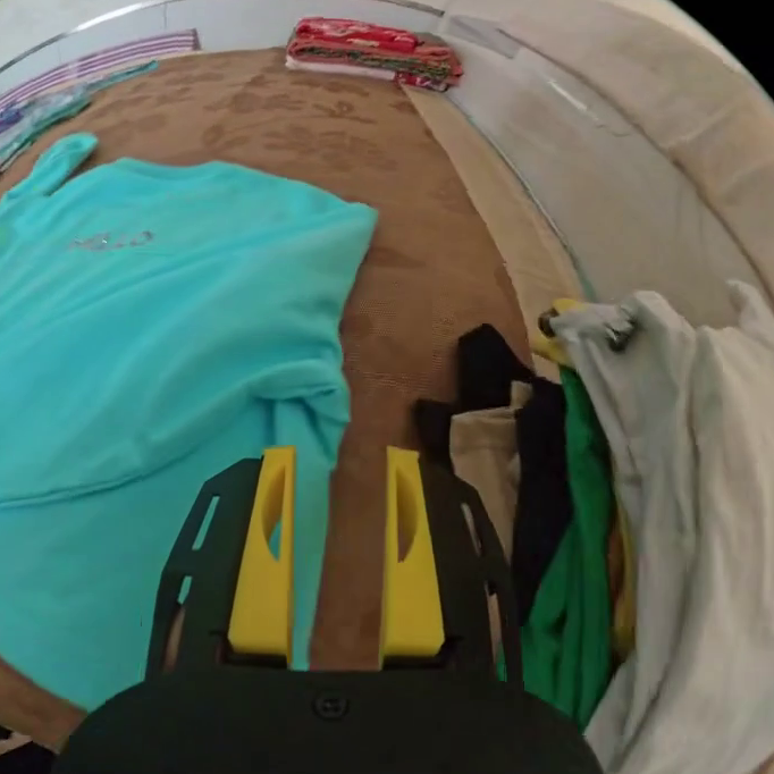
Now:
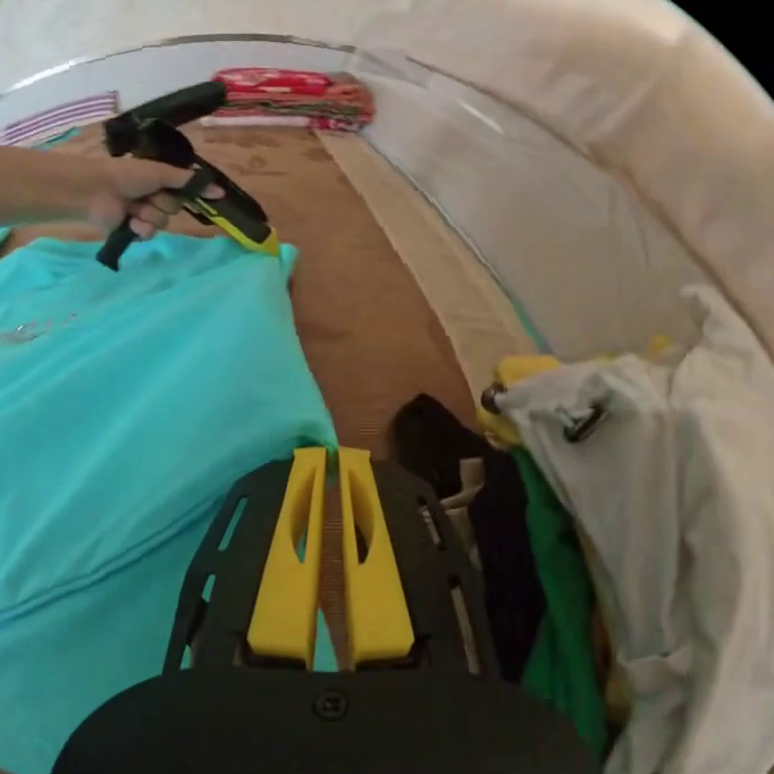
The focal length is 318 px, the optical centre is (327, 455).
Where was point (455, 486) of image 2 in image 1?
[505, 400]
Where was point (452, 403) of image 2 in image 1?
[511, 339]
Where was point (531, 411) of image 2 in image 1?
[581, 329]
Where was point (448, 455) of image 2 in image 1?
[503, 374]
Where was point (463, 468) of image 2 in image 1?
[514, 388]
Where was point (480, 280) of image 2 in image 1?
[550, 245]
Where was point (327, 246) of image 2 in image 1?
[409, 190]
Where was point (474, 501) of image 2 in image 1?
[521, 412]
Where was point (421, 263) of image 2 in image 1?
[496, 219]
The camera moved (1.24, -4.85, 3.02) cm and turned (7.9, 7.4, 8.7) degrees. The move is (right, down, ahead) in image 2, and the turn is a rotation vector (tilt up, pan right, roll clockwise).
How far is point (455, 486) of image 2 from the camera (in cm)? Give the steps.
Match in image 1: (505, 400)
Lens distortion: too large to triangulate
Estimated depth ≈ 21.8 cm
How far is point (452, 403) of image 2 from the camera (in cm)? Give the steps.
Match in image 1: (511, 339)
Lens distortion: too large to triangulate
Estimated depth ≈ 28.4 cm
